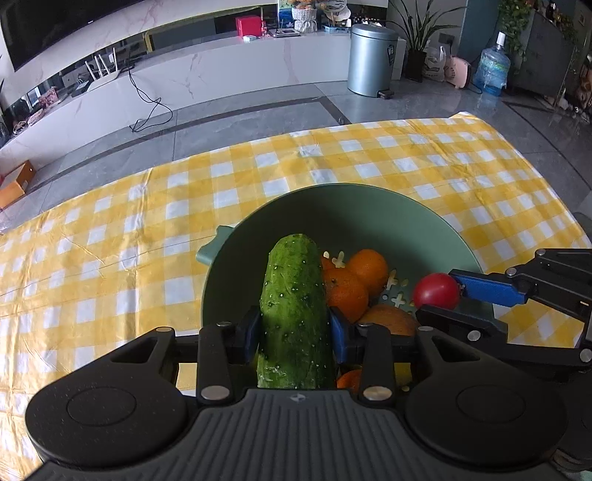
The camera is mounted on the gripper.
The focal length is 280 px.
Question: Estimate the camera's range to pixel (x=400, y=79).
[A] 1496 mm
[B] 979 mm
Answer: A

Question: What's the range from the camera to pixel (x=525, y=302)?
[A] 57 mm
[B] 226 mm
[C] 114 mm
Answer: C

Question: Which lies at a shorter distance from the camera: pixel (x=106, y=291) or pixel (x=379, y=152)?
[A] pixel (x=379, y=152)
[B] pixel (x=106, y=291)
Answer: B

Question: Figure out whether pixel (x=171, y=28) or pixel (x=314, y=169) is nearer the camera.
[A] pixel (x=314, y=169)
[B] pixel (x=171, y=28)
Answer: A

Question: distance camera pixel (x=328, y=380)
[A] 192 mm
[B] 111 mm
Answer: B

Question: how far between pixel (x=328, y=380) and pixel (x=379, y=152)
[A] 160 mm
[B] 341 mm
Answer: B

